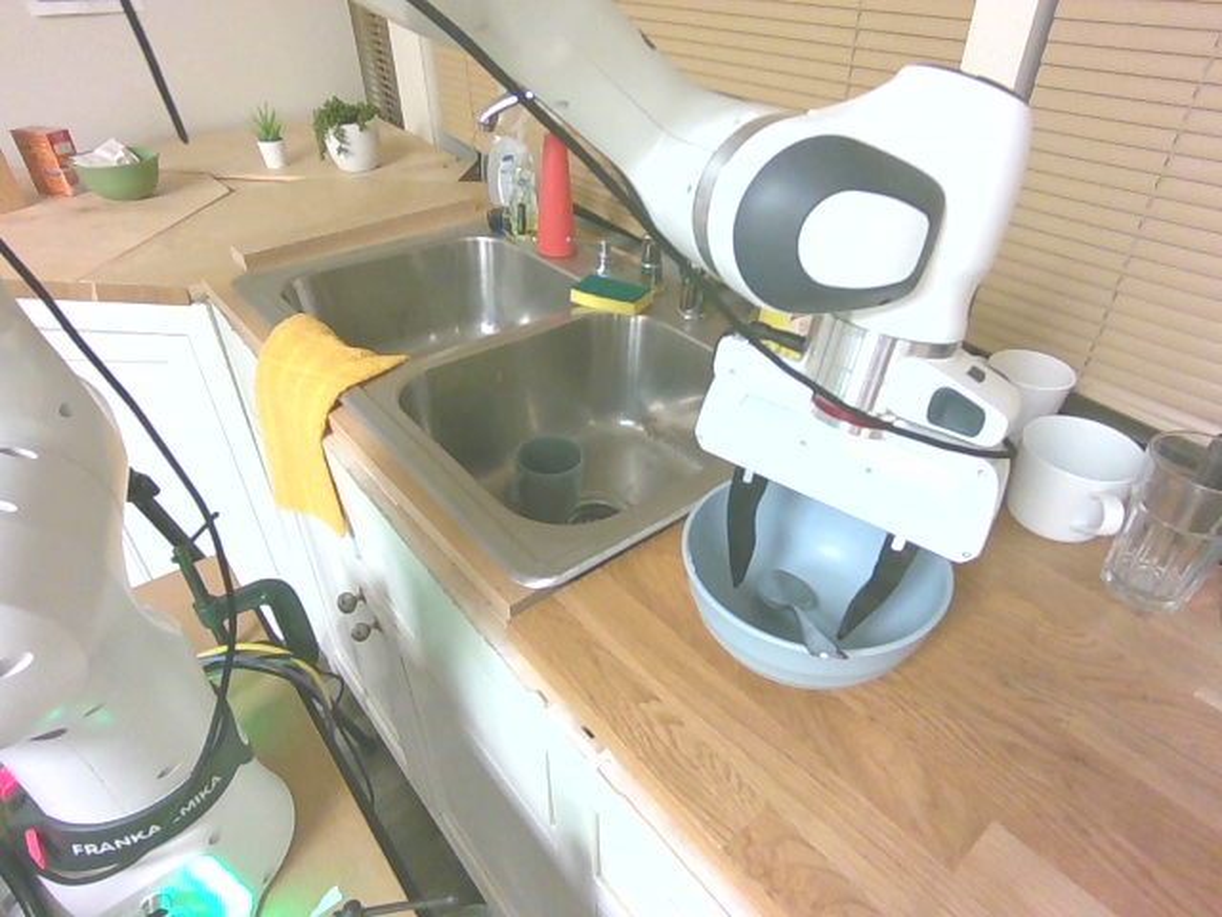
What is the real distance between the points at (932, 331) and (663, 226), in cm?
16.2
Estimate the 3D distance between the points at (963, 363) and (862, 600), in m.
0.166
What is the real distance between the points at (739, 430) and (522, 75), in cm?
25.4
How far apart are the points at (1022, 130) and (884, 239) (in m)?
0.096
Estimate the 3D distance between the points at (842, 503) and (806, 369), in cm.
9.1
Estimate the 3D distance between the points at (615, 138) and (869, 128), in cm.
14.0
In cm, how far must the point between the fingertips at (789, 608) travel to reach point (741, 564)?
4.7
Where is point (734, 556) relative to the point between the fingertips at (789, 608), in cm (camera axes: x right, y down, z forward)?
-4.0, -3.7, 0.2
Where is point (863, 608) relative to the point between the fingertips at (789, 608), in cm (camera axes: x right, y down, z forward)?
3.8, -0.9, -4.7
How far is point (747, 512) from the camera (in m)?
0.531
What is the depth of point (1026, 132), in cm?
37.3
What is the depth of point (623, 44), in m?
0.395
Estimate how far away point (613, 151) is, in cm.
43.0
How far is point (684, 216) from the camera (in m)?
0.403
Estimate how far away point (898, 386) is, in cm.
41.7
